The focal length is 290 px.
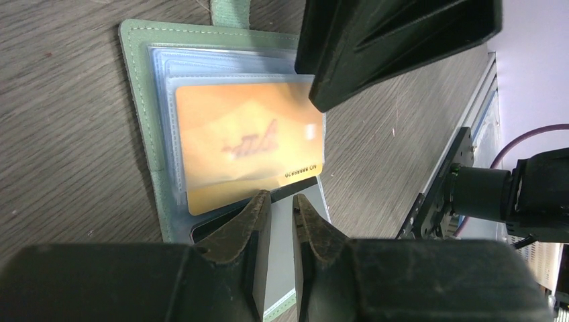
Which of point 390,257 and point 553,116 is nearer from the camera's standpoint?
point 390,257

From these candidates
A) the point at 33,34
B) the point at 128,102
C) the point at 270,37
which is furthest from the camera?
the point at 270,37

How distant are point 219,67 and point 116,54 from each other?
1.65 inches

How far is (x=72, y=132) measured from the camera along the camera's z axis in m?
0.10

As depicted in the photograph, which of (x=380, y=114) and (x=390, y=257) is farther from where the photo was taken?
(x=380, y=114)

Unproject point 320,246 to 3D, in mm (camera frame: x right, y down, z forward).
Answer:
(10, 22, 77)

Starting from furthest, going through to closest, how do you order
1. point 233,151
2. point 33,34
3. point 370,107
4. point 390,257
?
1. point 370,107
2. point 233,151
3. point 33,34
4. point 390,257

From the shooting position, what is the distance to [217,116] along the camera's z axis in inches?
5.10

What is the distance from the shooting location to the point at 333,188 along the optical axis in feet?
0.70

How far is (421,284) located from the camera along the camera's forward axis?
0.102 feet

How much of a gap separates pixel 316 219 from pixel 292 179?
0.203 feet

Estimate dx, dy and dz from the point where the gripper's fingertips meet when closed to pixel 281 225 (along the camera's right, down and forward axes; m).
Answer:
(0.001, 0.017, 0.012)

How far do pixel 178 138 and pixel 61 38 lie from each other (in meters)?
0.05

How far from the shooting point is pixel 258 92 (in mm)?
144

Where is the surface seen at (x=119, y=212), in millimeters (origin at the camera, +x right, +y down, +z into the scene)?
(-65, 20, 114)

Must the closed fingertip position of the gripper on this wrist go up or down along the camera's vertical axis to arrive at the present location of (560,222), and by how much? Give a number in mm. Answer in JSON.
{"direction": "down", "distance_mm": 38}

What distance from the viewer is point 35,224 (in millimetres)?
97

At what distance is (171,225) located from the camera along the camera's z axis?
0.13 meters

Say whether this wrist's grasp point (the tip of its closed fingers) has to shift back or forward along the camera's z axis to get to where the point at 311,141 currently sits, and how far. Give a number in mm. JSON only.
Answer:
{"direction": "forward", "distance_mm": 21}

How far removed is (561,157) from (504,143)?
0.38 m

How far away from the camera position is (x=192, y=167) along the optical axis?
4.89 inches

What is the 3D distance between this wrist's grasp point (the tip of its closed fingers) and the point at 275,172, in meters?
0.01

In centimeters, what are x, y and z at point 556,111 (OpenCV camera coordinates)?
(49.5, -9.3, 52.1)

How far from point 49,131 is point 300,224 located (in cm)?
9.1

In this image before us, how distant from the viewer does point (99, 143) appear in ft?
0.35

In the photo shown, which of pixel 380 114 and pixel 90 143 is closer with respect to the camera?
pixel 90 143

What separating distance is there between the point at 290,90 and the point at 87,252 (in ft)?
0.45
